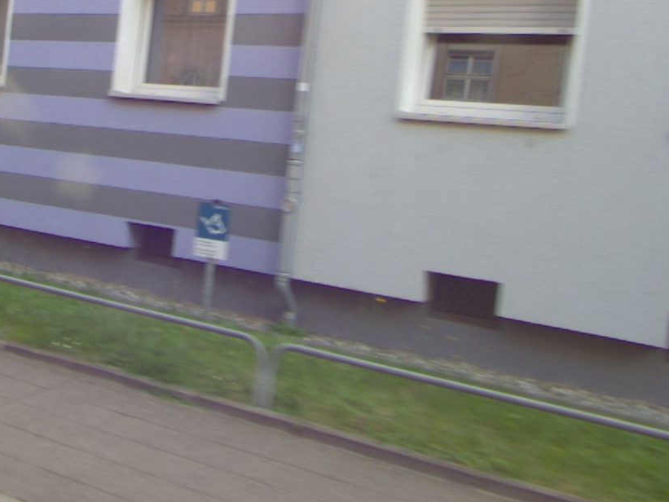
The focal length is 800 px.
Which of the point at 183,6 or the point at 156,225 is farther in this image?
the point at 183,6

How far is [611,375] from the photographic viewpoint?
6475 mm

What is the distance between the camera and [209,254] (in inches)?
268

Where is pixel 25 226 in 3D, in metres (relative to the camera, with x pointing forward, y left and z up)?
(8.12, 3.26, 0.22)

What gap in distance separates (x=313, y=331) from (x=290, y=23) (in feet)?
8.58

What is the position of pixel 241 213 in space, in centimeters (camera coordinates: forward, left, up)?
(726, 85, 32)

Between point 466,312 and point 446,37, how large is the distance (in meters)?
2.29

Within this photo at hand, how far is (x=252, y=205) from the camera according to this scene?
7.25 metres

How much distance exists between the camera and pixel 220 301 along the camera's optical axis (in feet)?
24.5

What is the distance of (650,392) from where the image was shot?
6406 mm

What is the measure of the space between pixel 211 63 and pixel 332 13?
1.57 metres

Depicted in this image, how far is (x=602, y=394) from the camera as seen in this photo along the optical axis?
6.51 m

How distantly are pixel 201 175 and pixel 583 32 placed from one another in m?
3.35

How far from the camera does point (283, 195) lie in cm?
714

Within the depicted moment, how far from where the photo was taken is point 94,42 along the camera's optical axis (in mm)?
7718

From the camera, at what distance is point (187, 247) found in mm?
7457

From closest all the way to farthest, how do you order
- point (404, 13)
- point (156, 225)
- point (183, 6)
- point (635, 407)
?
point (635, 407) → point (404, 13) → point (156, 225) → point (183, 6)

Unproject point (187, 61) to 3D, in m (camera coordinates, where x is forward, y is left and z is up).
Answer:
(8.05, 1.51, 1.87)

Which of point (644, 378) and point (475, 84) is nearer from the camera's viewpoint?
point (644, 378)

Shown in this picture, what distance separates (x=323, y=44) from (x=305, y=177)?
3.67ft

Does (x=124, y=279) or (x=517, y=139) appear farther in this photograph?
(x=124, y=279)

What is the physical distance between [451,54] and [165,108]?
3.02m

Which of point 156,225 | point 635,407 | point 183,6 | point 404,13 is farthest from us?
point 183,6
